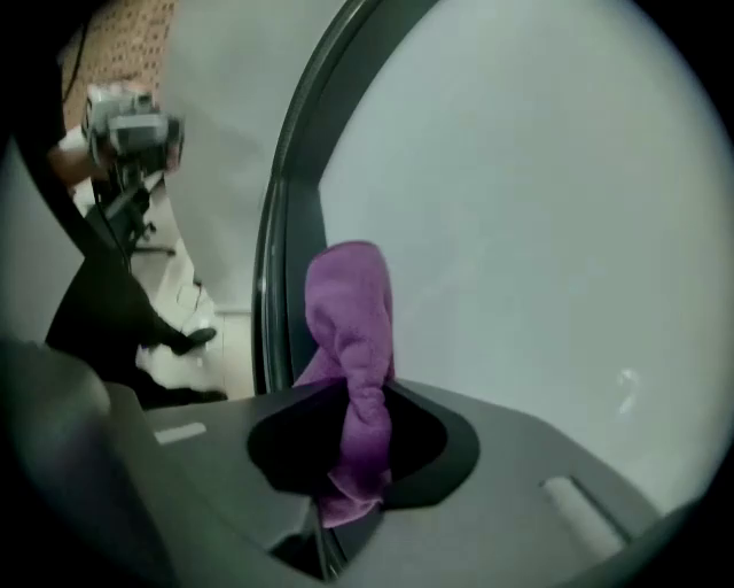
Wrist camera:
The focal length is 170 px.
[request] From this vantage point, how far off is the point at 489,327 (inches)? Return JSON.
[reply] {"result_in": 2.6}
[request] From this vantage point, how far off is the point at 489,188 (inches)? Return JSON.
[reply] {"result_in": 2.5}
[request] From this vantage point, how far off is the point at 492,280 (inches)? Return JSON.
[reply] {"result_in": 2.6}
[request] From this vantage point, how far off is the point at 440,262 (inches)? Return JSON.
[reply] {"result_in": 3.5}
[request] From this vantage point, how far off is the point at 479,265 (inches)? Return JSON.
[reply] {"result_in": 2.8}
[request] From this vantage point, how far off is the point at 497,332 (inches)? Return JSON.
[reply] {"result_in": 2.5}
